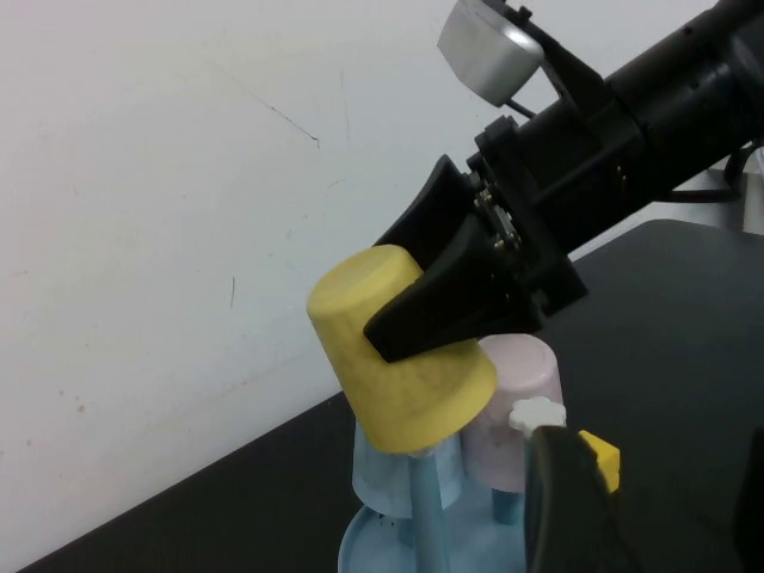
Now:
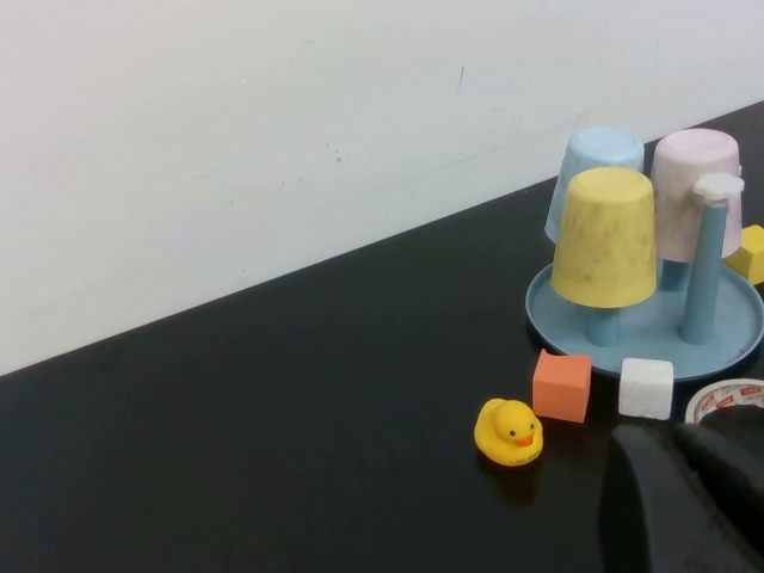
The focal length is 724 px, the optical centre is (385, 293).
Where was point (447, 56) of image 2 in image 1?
[215, 271]
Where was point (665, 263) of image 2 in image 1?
[494, 493]
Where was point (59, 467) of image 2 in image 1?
out of view
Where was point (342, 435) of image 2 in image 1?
out of view
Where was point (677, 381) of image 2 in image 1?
out of view
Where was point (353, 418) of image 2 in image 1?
out of view
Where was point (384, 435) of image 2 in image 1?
out of view
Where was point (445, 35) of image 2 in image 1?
[211, 248]
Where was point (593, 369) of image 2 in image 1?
out of view
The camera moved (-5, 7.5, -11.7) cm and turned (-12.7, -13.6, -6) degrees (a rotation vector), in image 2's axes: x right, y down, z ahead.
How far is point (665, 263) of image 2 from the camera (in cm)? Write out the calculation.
In image 1: (494, 493)
Lens distortion: small
With the camera's turn undone = (494, 493) rotated by (12.7, 13.6, 6) degrees = (658, 354)
Parallax in y = 354 - 263 = 91 px
Pixels from centre = 354 - 293 = 61 px
Depth = (focal length * move down - pixels from centre * move ahead) / parallax = (724 * 7.5 - 61 * (-11.7)) / 91 = (5430 - (-713.7)) / 91 = 6143.7 / 91 = 67.5 cm
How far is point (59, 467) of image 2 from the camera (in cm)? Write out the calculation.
In image 1: out of view, so can't triangulate
Depth by eye ~ 55.5 cm
